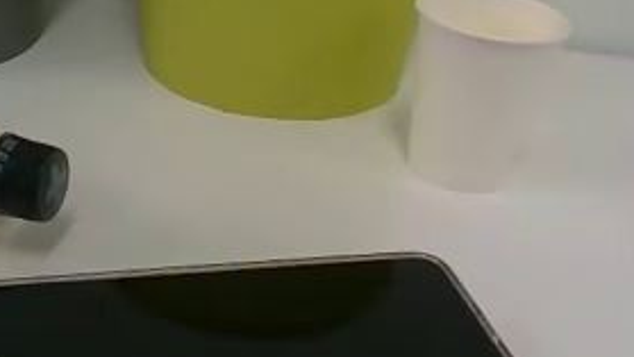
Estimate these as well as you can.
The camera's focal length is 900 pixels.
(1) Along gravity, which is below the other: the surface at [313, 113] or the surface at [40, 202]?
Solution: the surface at [313, 113]
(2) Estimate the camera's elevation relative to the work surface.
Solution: approximately 21.1 cm
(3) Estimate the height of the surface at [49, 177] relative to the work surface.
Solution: approximately 3.8 cm
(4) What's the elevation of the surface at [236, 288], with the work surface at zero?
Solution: approximately 4.0 cm
